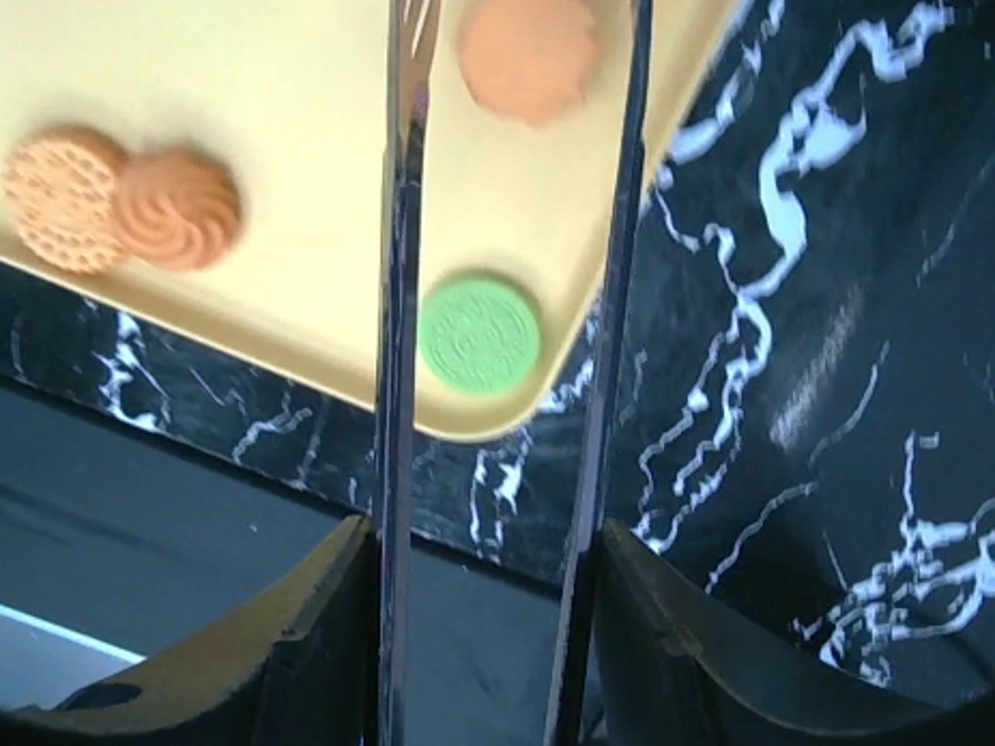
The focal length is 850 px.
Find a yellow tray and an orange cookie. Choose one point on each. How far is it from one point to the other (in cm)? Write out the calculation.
Yellow tray: pixel (218, 26), depth ≈ 26.4 cm
Orange cookie: pixel (61, 173), depth ≈ 28.1 cm
Offset in the image plane ≈ 7.1 cm
Depth offset = 28.1 - 26.4 = 1.7 cm
Straight-line distance = √(offset in the image plane² + depth offset²) = √(7.1² + 1.7²) = 7.3 cm
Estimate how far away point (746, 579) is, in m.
0.348
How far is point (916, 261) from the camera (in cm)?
27.7
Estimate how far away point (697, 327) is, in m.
0.297
